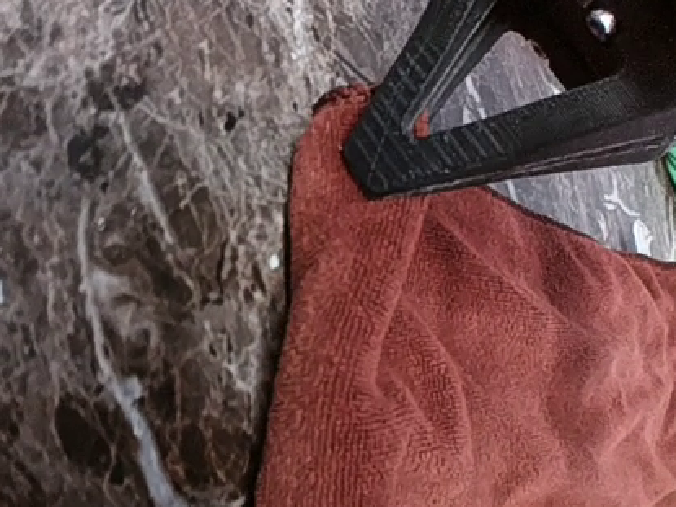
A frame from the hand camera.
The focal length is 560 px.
Length of the straight line joining the surface at (668,41) and the surface at (85,297)?
about 12.2 centimeters
Length of the straight line joining the surface at (80,209) and the surface at (228,274)?
about 3.6 centimeters
Length of the straight line joining the surface at (347,20) and the surface at (398,496)?
about 14.1 centimeters
Along the optical axis, what's the offset from the surface at (668,41) to the surface at (228,274)?
about 3.2 centimeters
How far is the surface at (398,496) from where the picture was taken?
about 13.1 centimeters
how far away is the surface at (80,209) from the camera in this shot
about 10.1 centimeters
